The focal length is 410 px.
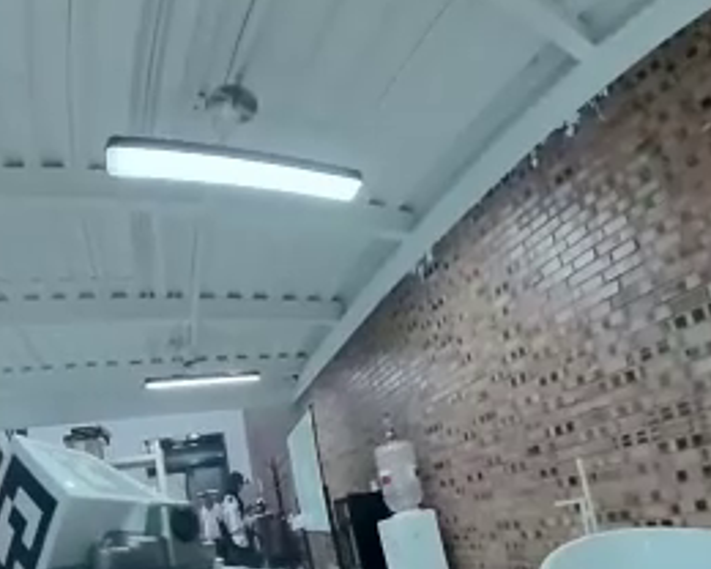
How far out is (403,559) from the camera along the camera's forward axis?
6.968 feet

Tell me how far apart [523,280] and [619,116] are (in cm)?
83.8

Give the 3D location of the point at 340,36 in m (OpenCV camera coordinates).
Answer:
(-0.133, -1.082, 1.895)

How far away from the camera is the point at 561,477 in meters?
1.499

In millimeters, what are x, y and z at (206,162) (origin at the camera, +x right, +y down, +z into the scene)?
(-646, -519, 1939)

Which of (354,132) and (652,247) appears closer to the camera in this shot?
(652,247)

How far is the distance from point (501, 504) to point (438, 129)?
82.28 inches

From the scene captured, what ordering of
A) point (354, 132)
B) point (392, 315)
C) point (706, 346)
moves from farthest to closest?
point (392, 315) → point (354, 132) → point (706, 346)

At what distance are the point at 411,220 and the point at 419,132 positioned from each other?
0.729m

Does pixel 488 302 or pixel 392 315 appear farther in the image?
pixel 392 315

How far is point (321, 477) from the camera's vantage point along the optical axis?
8.889 ft

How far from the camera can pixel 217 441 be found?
4.833 meters

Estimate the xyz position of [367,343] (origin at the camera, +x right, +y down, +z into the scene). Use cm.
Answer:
(8.7, 46.5, 347.3)

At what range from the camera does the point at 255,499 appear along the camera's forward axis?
4524 mm

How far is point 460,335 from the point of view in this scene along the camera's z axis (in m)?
2.287

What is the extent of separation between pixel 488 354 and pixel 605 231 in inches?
34.94

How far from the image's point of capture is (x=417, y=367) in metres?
2.714

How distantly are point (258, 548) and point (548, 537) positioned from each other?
372.4 cm

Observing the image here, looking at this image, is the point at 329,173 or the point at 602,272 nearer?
the point at 602,272

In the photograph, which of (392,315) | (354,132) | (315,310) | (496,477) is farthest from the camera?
(315,310)

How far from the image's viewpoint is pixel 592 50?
1637 millimetres

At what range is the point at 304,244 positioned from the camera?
3.364 metres

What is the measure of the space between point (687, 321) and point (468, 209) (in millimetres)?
1441
